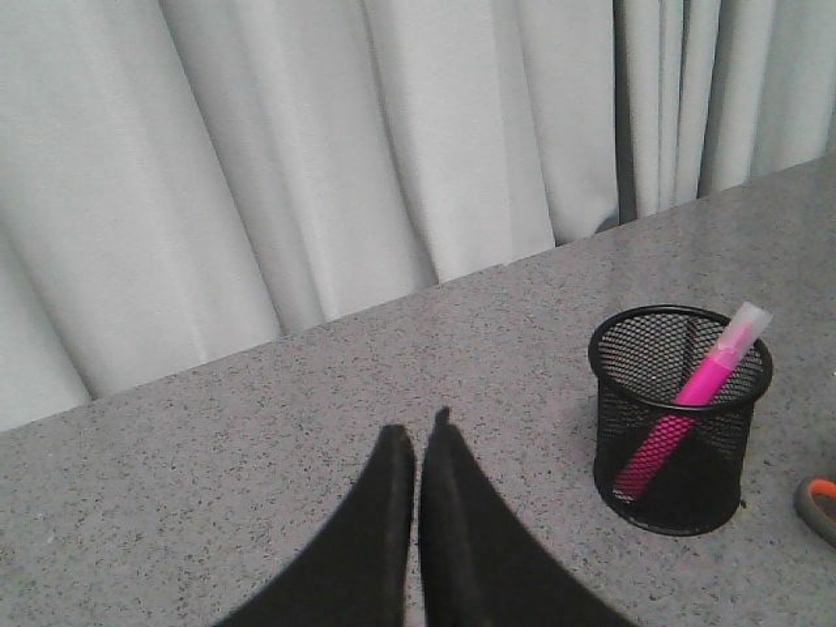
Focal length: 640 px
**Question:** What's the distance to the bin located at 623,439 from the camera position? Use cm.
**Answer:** 34.1 cm.

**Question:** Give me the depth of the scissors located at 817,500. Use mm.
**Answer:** 355 mm.

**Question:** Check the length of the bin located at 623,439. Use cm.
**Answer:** 12.6 cm.

